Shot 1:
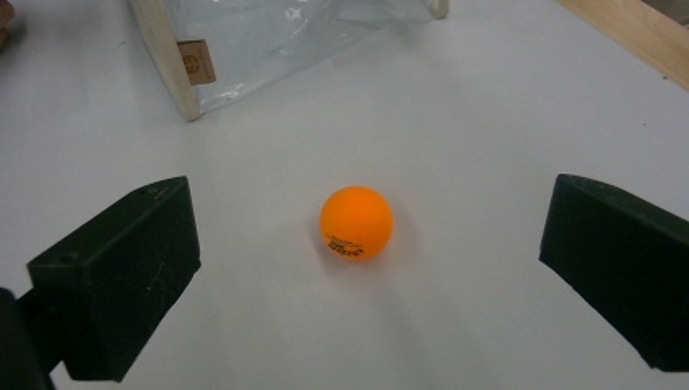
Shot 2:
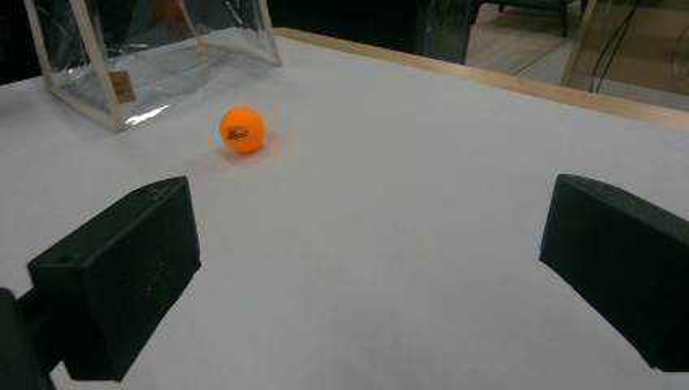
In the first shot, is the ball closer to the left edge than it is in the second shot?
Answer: No
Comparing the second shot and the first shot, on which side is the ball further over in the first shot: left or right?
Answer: Right
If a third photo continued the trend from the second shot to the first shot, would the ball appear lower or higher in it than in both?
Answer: Lower
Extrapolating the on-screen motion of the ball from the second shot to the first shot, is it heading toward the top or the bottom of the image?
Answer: The bottom
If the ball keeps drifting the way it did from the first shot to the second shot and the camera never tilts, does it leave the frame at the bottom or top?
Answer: Top
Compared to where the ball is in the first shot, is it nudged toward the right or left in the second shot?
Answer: Left
